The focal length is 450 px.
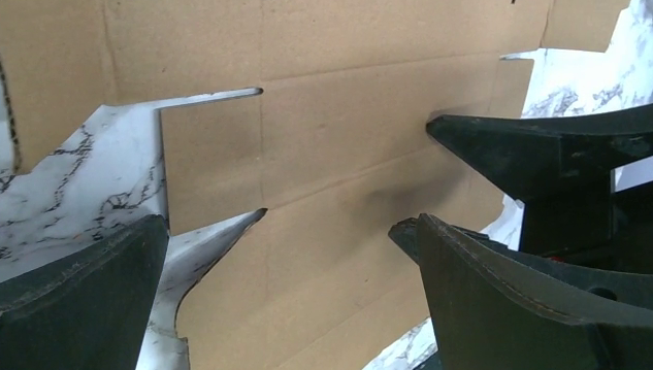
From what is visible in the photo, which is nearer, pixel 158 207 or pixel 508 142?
pixel 158 207

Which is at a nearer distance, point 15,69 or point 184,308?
point 15,69

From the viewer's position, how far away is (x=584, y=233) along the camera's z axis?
21.9 centimetres

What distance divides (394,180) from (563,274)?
93 millimetres

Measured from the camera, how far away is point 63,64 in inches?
4.42

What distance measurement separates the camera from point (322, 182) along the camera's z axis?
0.199 metres

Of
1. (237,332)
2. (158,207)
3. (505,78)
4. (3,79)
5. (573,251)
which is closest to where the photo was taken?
(3,79)

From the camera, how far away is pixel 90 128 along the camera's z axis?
0.123m

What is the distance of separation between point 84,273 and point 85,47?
60mm

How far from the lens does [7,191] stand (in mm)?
115

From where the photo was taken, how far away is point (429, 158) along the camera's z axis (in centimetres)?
25.6

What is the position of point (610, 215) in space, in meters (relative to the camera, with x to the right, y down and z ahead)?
(0.133, 0.014, 0.214)

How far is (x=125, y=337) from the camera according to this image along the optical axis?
4.56 inches

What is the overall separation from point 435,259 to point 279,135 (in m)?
0.077

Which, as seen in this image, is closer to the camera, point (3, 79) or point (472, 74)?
point (3, 79)

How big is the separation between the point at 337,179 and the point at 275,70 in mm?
65

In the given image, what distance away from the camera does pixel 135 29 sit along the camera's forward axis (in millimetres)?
121

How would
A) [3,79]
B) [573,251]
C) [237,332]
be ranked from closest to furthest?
[3,79] → [237,332] → [573,251]

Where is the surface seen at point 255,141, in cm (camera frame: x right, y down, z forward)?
(-2.7, -1.6, 16.5)

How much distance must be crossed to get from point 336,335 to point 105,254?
0.175m

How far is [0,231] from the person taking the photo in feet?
0.384

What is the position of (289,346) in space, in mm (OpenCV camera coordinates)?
(-19, 81, 225)

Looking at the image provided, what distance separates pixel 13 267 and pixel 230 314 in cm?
8.5
